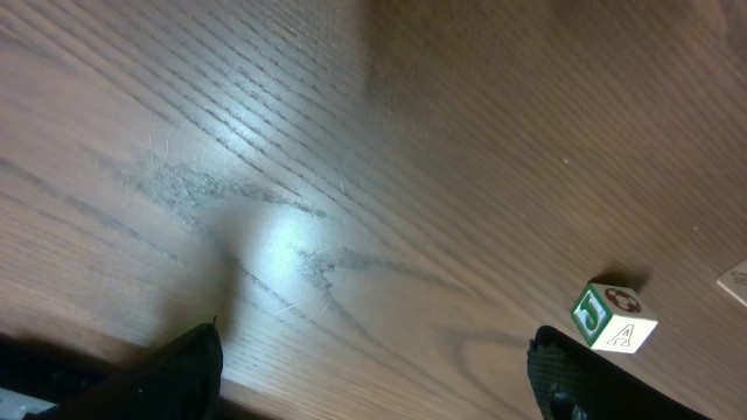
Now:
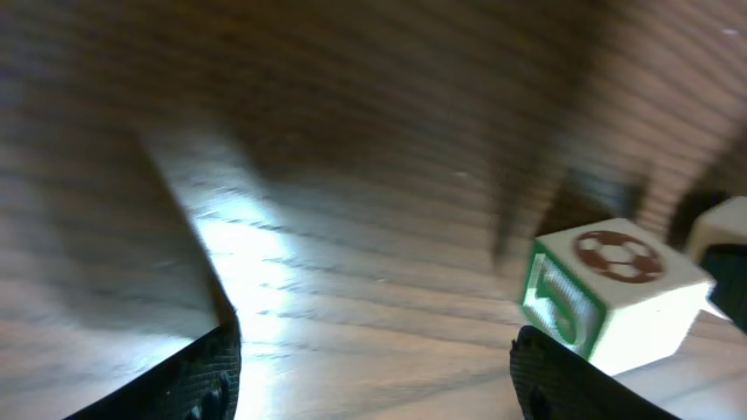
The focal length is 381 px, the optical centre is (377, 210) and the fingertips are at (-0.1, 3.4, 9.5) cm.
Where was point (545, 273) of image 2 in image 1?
[589, 299]
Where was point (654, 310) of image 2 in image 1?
[631, 324]
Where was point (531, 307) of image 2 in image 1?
[576, 314]
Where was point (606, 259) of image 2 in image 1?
[618, 300]
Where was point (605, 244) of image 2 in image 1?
[619, 295]
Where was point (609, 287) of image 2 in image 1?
[616, 310]
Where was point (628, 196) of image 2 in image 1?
[636, 280]
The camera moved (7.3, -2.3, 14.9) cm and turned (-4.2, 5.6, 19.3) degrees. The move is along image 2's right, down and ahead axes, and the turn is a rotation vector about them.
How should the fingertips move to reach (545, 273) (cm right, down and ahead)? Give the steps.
In image 1: (589, 299)
Lens distortion: small
With the camera's turn undone = (589, 299) rotated by (4.2, -5.6, -19.3) degrees = (554, 202)
Parallax in y = 202 - 273 = -71 px
Pixels from centre = 202 - 210 = -8 px
Depth = (focal length * move down - pixels from centre * move ahead) / parallax = (381 * (-2.3) - (-8) * 14.9) / (-71) = (-876.3 - (-119.2)) / (-71) = -757.1 / (-71) = 10.7 cm
Right of the camera = (x - centre x) * depth / focal length = (545 - 377) * 10.7 / 381 = 4.7 cm
Down from the camera = (y - centre y) * depth / focal length = (273 - 210) * 10.7 / 381 = 1.8 cm
Offset = (right, down, depth) - fingertips = (4.7, 1.8, 10.7) - (-0.1, 3.4, 9.5) = (4.8, -1.6, 1.2) cm
Would closing now pinch that exact spot? no
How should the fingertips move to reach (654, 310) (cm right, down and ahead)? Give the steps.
In image 1: (631, 324)
Lens distortion: small
With the camera's turn undone = (631, 324) rotated by (4.2, -5.6, -19.3) degrees = (595, 211)
Parallax in y = 211 - 310 = -99 px
Pixels from centre = 211 - 210 = 1 px
Depth = (focal length * move down - pixels from centre * move ahead) / parallax = (381 * (-2.3) - 1 * 14.9) / (-99) = (-876.3 - 14.9) / (-99) = -891.2 / (-99) = 9.0 cm
Right of the camera = (x - centre x) * depth / focal length = (654 - 377) * 9.0 / 381 = 6.5 cm
Down from the camera = (y - centre y) * depth / focal length = (310 - 210) * 9.0 / 381 = 2.4 cm
Offset = (right, down, depth) - fingertips = (6.5, 2.4, 9.0) - (-0.1, 3.4, 9.5) = (6.6, -1.0, -0.5) cm
Would closing now pinch that exact spot? no
